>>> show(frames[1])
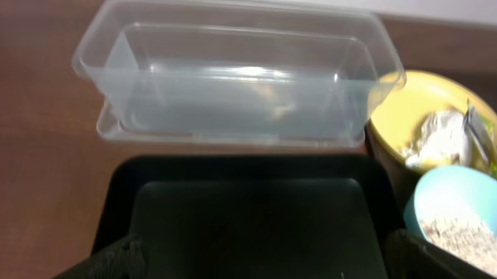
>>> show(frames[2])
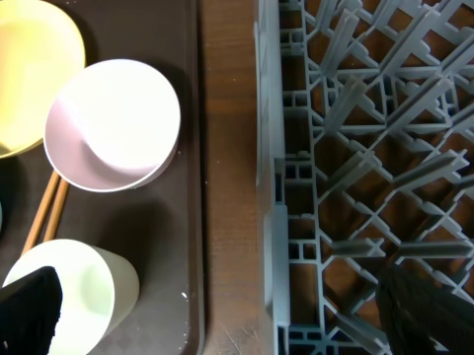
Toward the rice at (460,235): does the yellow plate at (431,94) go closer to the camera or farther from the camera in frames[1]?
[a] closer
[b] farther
a
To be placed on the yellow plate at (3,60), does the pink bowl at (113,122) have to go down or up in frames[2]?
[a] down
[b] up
b
